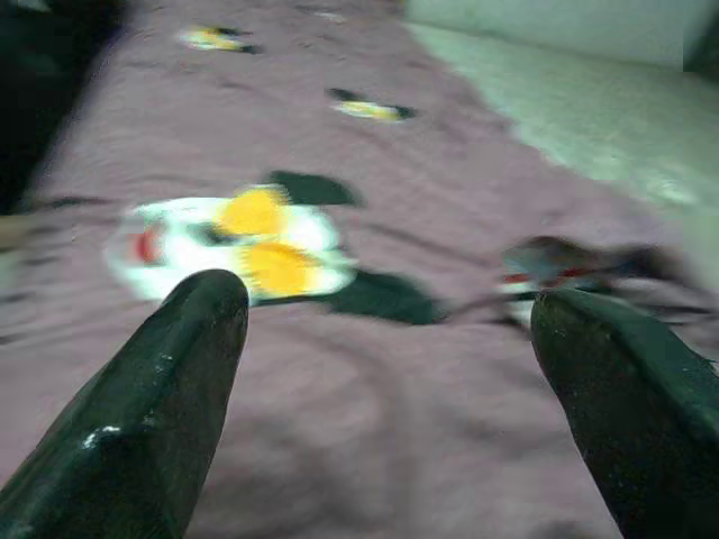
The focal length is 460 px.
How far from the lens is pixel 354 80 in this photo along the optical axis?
797mm

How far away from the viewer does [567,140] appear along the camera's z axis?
847mm

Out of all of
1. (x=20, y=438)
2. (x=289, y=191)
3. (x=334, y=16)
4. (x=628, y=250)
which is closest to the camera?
(x=20, y=438)

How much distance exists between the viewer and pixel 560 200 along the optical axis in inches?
22.29

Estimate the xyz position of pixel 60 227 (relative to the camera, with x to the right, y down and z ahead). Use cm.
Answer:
(-25.3, -3.4, 38.5)

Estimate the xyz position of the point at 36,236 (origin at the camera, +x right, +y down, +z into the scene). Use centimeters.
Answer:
(-27.3, -2.7, 38.4)

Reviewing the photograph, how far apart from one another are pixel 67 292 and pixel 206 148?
0.792 feet

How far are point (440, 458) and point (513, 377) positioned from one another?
0.248ft

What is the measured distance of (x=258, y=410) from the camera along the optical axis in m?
0.245

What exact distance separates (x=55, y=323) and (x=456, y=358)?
0.258 m

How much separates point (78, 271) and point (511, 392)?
1.041 feet

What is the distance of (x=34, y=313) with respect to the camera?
11.90 inches

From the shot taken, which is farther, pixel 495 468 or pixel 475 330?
pixel 475 330

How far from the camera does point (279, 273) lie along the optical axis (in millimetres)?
365

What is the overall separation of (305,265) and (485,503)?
219 millimetres

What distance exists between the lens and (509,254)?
0.352 meters

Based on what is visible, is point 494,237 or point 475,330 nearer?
point 475,330

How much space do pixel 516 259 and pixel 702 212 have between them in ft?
1.830

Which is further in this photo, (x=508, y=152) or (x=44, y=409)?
(x=508, y=152)

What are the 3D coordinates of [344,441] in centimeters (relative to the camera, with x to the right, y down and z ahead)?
(-0.9, 9.5, 25.0)

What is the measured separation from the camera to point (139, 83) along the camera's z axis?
0.620 meters

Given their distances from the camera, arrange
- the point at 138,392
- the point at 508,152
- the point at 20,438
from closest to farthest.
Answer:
1. the point at 138,392
2. the point at 20,438
3. the point at 508,152

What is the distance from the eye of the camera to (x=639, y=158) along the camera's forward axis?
85.5 cm
